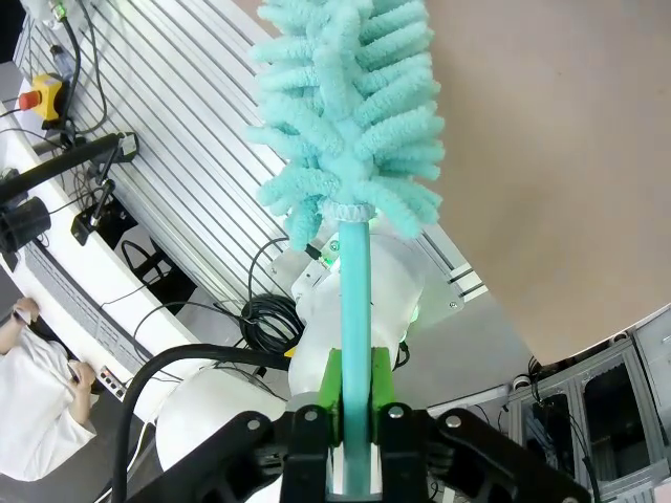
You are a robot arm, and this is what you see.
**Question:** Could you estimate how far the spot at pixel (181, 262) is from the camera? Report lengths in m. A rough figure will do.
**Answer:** 0.69

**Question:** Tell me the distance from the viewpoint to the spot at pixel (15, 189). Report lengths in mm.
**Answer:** 323

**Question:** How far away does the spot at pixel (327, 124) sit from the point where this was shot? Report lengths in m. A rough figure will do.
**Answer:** 0.10

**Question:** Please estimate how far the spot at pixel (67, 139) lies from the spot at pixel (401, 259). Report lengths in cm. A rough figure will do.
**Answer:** 71

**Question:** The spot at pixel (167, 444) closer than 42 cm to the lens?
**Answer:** yes

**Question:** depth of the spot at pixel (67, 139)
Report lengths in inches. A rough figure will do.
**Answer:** 25

